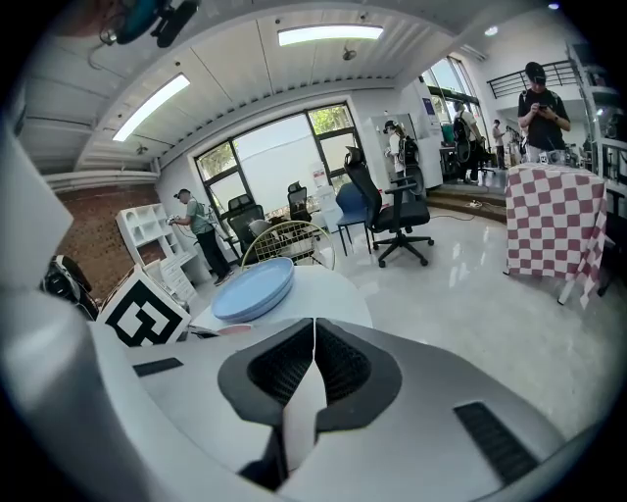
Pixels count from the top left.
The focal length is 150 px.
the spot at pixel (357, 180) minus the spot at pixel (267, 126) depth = -132 centimetres
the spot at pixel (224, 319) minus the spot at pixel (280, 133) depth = -229 centimetres
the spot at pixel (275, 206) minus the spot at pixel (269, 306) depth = 273 centimetres
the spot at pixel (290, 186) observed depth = 263 centimetres
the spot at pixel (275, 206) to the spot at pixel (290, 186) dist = 61 centimetres
